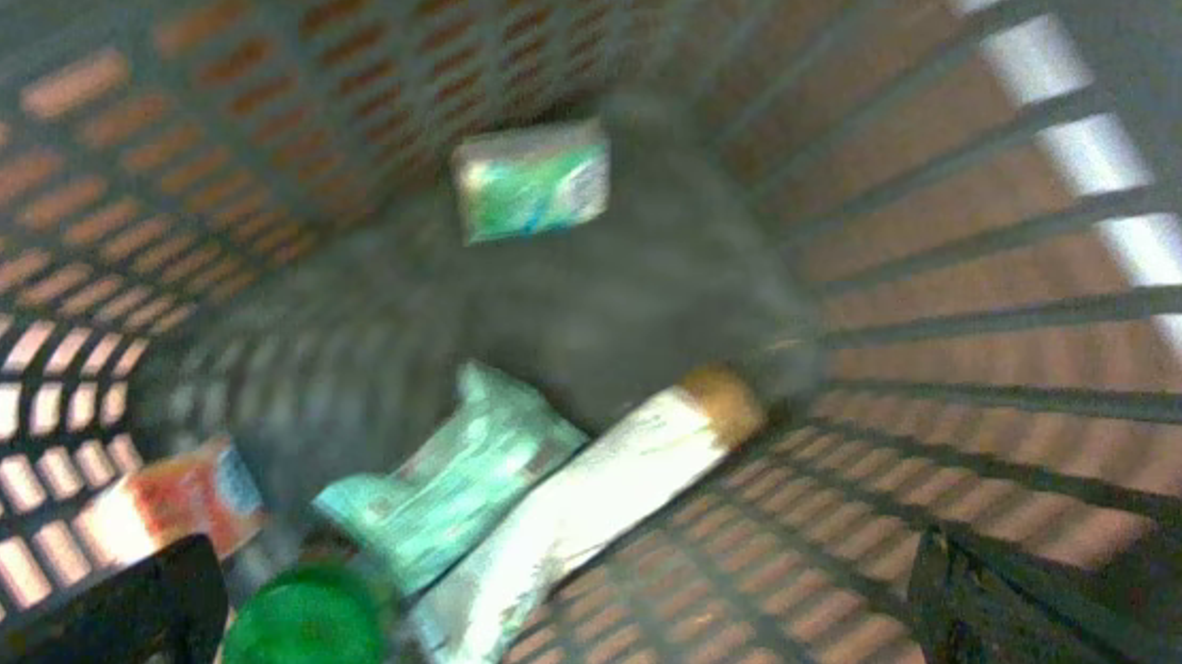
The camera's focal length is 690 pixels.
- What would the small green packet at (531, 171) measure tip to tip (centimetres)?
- Around 8.2 centimetres
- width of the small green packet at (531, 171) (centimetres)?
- Around 5.7 centimetres
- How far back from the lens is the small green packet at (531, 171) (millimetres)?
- Around 363 millimetres
